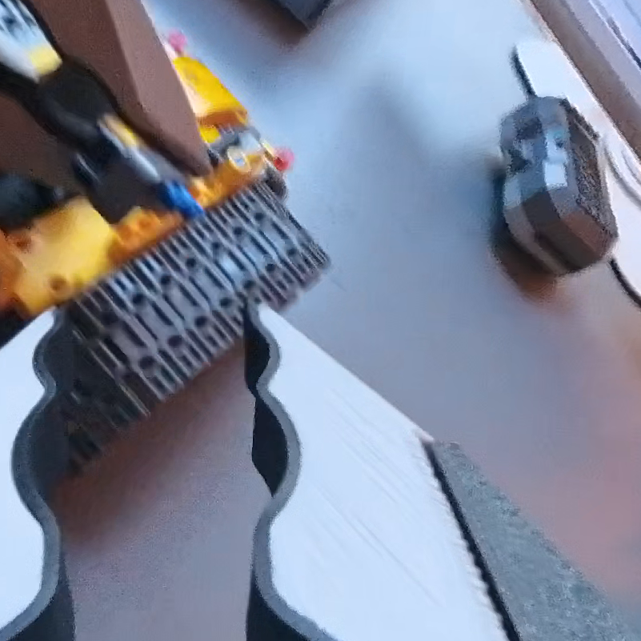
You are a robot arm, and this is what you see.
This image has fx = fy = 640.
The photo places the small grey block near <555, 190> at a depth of 37.2 centimeters.
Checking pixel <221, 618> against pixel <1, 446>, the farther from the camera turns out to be pixel <221, 618>.
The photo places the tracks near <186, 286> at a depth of 18.7 centimeters.
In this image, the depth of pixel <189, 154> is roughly 15.2 centimeters.
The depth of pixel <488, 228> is 40.2 centimeters.
